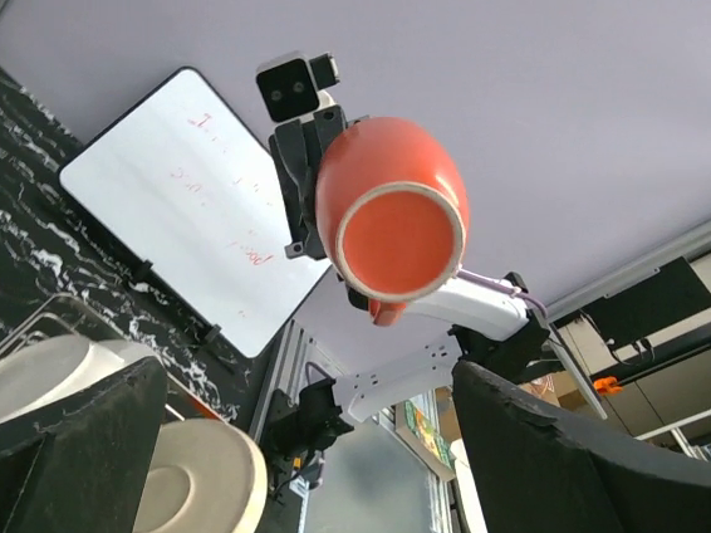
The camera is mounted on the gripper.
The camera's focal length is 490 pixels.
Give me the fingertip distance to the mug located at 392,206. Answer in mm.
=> Around 94 mm.
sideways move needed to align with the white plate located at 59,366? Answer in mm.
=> 202 mm left.
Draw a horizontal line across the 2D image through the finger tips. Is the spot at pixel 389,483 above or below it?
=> Below.
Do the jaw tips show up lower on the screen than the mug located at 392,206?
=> Yes.
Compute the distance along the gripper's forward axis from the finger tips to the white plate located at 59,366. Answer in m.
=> Around 0.13 m.
